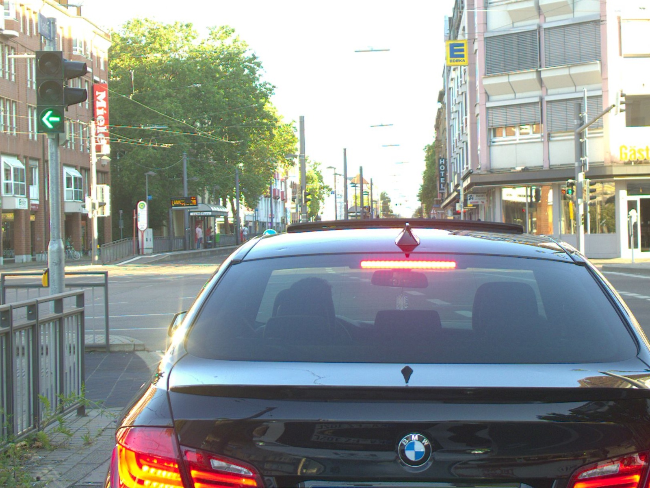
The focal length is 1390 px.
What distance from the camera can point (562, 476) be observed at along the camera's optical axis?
3.29m

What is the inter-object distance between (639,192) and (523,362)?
54659 millimetres

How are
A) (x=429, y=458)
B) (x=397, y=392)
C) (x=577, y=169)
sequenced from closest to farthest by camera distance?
(x=429, y=458)
(x=397, y=392)
(x=577, y=169)

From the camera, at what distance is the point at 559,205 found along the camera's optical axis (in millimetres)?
58864

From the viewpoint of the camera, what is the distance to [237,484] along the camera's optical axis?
3.48 meters

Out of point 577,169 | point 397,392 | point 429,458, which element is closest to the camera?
point 429,458

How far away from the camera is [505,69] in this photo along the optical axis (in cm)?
6056

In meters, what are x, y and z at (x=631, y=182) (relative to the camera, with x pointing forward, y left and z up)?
(56.56, -12.46, 2.47)

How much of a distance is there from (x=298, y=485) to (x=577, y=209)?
56635 millimetres

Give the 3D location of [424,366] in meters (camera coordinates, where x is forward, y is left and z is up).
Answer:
(3.83, -0.27, -0.33)

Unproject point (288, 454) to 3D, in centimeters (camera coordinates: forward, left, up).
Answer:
(344, 9, -51)

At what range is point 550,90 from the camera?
193 feet

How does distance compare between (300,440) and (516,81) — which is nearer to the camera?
(300,440)

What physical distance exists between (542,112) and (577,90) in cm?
191

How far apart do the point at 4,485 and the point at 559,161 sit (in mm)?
52238

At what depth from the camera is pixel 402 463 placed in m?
3.32

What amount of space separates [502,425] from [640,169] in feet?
175

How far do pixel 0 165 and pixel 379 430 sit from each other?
75.8 m

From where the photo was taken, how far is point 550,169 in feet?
191

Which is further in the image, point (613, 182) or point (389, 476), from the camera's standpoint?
point (613, 182)

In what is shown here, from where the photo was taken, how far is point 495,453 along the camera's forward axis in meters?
3.25

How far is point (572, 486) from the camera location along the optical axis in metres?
3.30

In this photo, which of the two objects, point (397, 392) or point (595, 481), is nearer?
point (595, 481)
